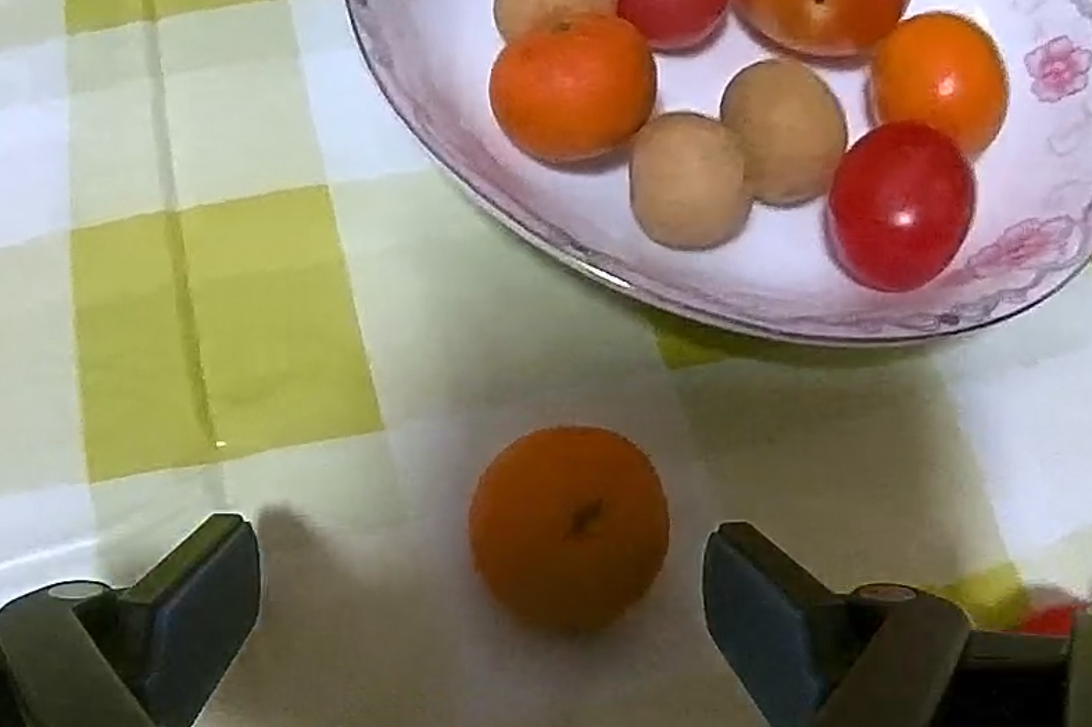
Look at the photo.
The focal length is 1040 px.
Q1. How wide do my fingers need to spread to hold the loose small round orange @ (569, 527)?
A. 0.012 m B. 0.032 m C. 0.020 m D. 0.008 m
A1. B

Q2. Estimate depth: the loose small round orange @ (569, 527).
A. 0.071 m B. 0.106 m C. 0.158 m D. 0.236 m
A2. C

